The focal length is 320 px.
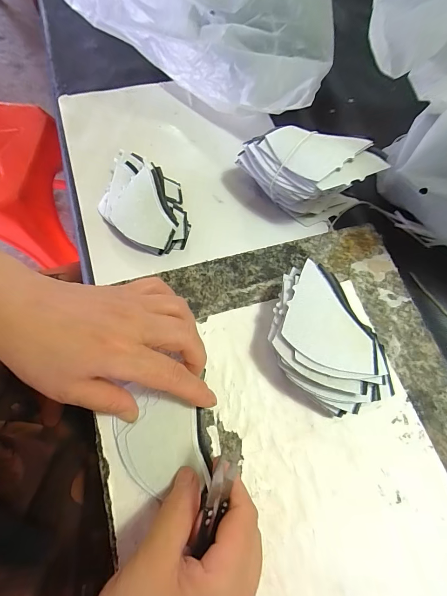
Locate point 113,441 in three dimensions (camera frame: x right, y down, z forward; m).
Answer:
(-0.086, 0.112, 0.250)

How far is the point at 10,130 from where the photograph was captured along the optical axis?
0.730m

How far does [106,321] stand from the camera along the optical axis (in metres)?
0.203

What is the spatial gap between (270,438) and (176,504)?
0.086m

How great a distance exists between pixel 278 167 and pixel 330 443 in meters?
0.248

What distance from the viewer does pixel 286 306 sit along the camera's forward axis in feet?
0.804

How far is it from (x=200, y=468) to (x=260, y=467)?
4.8cm

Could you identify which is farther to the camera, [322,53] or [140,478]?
[322,53]

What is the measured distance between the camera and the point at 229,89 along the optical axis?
0.365 m

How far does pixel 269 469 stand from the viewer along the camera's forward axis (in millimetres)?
244

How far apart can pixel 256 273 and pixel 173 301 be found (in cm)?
9.9

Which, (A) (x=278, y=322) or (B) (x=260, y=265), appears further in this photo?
(B) (x=260, y=265)

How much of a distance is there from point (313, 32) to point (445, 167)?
215mm

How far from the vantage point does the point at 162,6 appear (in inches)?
15.65

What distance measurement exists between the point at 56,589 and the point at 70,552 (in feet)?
0.093

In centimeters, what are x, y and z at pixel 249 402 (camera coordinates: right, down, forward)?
(2.1, 8.6, 26.1)

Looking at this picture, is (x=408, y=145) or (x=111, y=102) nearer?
(x=408, y=145)

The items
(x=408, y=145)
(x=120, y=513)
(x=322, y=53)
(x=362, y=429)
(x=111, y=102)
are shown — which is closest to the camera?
(x=120, y=513)

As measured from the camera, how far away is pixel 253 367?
0.893ft

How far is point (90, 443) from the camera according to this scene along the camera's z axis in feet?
1.346

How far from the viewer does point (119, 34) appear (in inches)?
17.36

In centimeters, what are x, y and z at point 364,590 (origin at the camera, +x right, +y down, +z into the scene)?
(9.8, 20.2, 21.9)

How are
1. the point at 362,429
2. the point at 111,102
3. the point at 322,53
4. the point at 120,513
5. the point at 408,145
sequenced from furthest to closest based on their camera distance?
the point at 111,102 → the point at 322,53 → the point at 408,145 → the point at 362,429 → the point at 120,513
